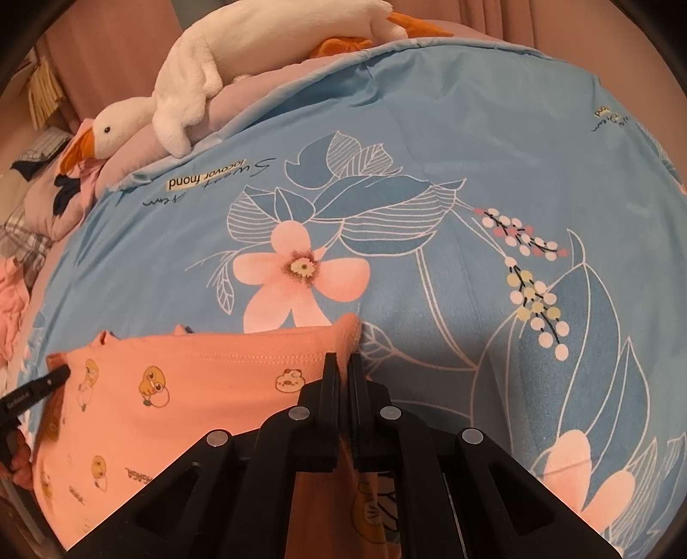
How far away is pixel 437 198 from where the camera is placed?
159mm

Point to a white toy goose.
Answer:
(201, 86)

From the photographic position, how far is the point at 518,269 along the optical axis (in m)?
0.119

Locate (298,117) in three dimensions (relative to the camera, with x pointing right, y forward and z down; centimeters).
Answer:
(-5.7, 27.9, -22.7)

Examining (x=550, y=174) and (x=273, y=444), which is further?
(x=550, y=174)

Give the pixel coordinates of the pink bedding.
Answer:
[128, 150]

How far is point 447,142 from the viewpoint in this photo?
0.639ft

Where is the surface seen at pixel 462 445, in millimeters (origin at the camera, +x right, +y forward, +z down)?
(34, 61, 42)

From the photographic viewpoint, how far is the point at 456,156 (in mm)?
182

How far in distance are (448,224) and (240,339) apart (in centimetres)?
13.3

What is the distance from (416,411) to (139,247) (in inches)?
11.50

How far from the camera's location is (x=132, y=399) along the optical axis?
11.5 centimetres

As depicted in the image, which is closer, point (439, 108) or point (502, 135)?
point (502, 135)

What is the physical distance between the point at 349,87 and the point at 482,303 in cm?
32.5

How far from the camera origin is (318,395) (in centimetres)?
8.9

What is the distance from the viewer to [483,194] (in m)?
0.153

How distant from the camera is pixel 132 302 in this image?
177mm

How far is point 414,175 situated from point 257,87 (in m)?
0.290

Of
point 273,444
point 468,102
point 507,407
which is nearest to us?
point 273,444
